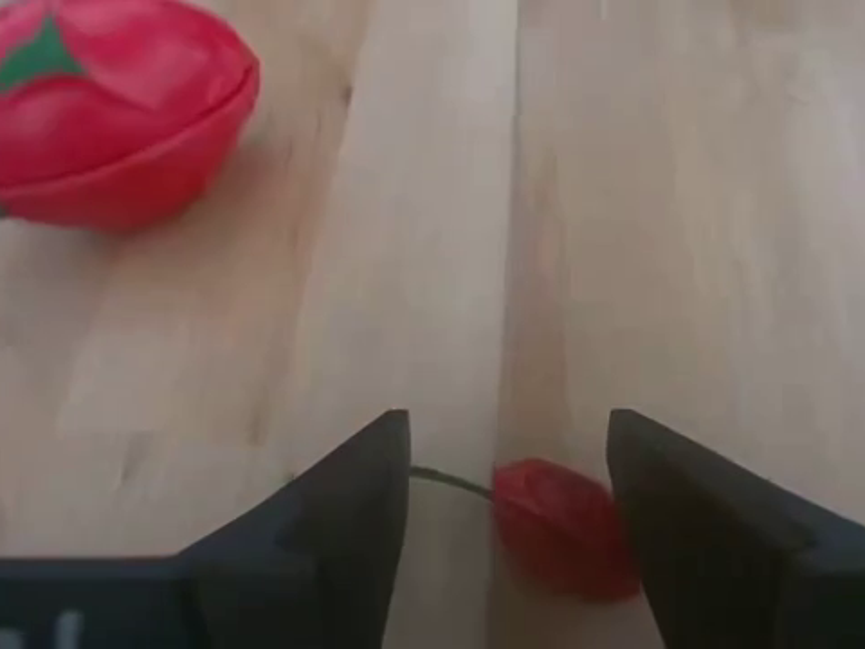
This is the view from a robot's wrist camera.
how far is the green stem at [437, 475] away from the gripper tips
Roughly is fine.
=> about 2 cm
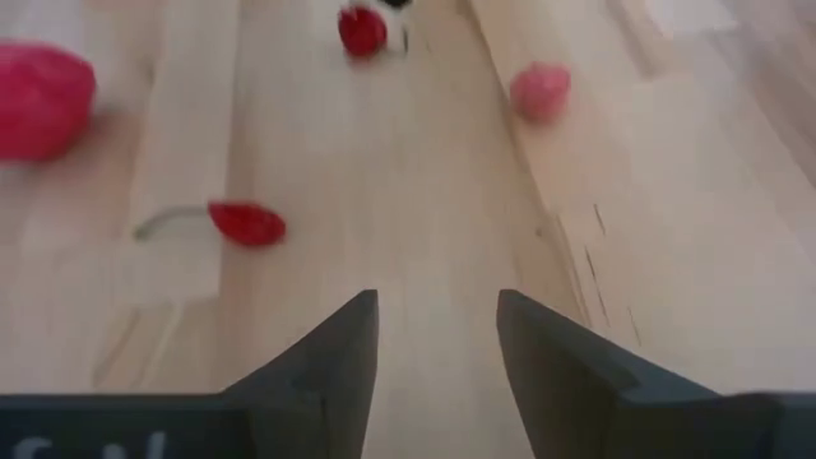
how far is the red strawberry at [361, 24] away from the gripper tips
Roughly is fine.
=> about 17 cm
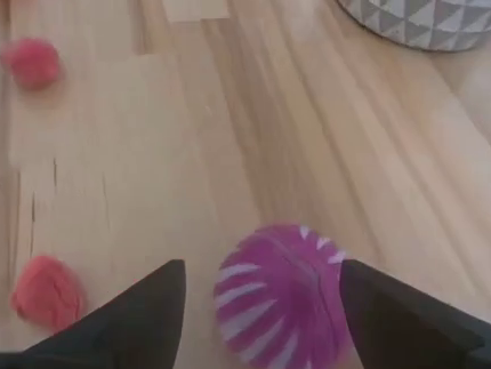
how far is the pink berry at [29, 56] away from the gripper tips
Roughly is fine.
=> about 17 cm
